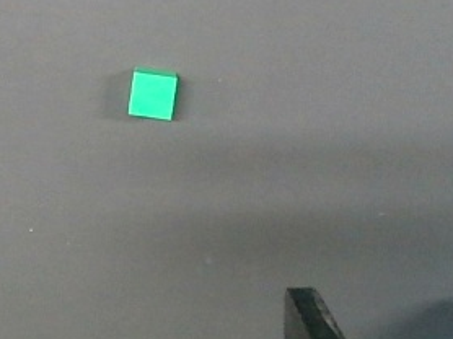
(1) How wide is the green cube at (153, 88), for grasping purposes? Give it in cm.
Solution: My estimate is 3.8 cm.
